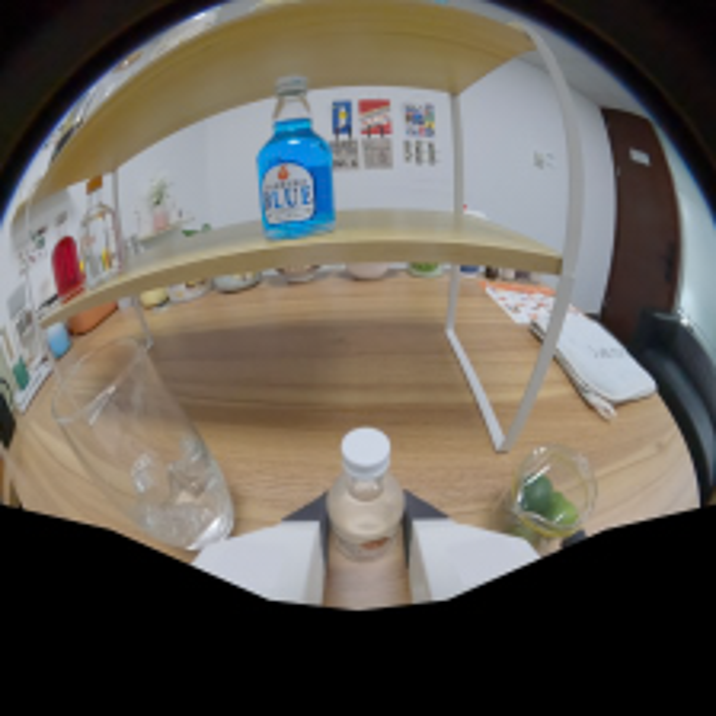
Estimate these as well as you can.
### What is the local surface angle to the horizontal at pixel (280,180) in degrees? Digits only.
87

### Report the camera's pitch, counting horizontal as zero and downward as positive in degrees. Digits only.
34

